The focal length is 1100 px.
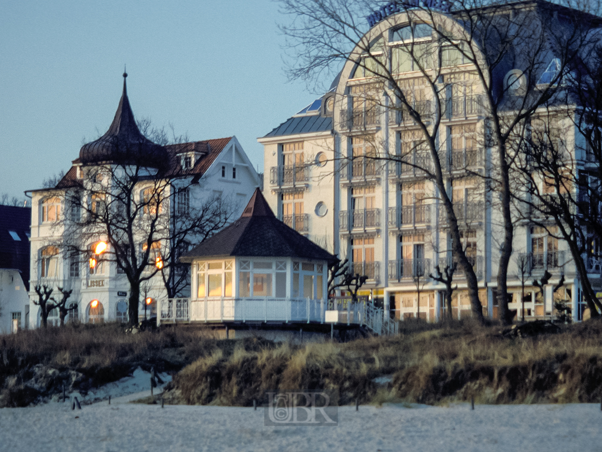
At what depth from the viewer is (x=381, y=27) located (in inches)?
2285

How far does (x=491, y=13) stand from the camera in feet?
108

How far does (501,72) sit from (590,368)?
37151 millimetres

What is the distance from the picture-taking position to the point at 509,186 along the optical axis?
34.5 meters

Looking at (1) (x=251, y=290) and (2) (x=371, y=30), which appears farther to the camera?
(2) (x=371, y=30)

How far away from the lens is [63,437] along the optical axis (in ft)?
68.1

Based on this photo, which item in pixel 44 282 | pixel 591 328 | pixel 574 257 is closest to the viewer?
pixel 591 328

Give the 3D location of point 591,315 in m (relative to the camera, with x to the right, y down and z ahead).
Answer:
(9.23, 2.84, 34.81)

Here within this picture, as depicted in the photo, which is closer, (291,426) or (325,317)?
(291,426)

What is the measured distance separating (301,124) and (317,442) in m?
48.5

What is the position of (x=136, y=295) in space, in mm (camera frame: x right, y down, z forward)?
(-6860, 2910, 45594)

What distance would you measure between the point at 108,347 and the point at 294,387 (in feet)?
33.1

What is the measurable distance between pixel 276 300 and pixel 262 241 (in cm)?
232

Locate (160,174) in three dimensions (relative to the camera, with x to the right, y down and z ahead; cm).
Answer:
(-609, -221, 4741)

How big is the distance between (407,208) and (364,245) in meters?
3.49

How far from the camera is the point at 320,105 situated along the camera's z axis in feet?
220

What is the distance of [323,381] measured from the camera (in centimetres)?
2484

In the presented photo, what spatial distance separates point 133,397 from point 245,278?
13.7 meters

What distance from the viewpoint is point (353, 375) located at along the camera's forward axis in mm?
24859

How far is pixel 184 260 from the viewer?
4191 centimetres

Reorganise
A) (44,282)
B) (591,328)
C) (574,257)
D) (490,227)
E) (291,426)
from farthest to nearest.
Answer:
(44,282) → (490,227) → (574,257) → (591,328) → (291,426)

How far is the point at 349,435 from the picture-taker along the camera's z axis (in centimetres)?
1919

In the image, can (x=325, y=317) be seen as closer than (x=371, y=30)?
Yes
